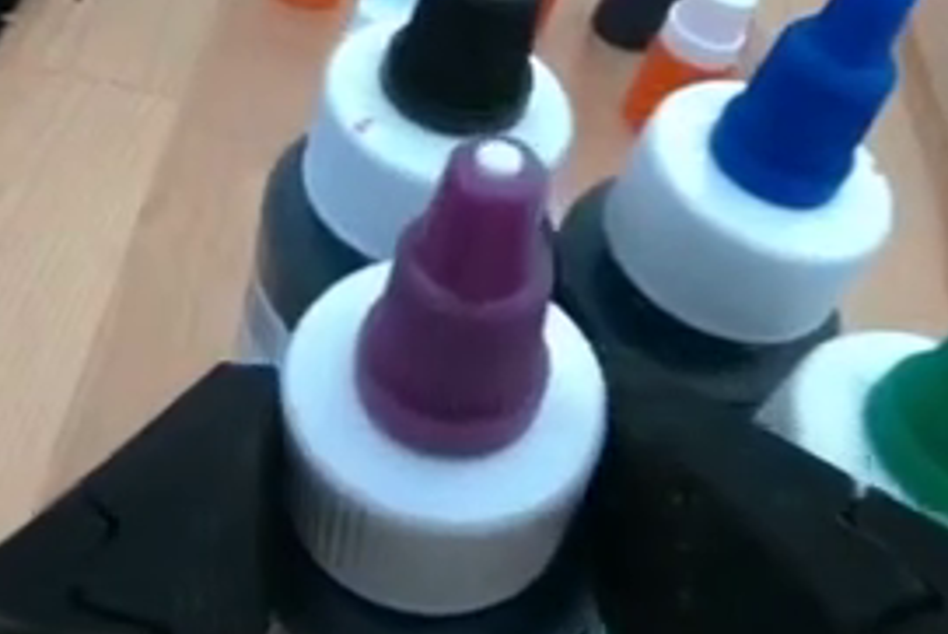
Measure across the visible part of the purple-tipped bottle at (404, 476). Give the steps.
Physical span ≈ 2.3 cm
Opposite edges: (287, 467), (580, 490)
Span in pixels = √((580 - 287)² + (490 - 467)²) = 294 px
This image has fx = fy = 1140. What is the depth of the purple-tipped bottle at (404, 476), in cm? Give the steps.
Distance = focal length × physical span / span in pixels = 1140 × 2.3 / 294 = 8.9 cm
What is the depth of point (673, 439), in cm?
8.4
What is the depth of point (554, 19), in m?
0.293
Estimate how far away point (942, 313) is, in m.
0.243
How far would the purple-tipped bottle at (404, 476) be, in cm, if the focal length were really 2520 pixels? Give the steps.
Distance = focal length × physical span / span in pixels = 2520 × 2.3 / 294 = 19.7 cm
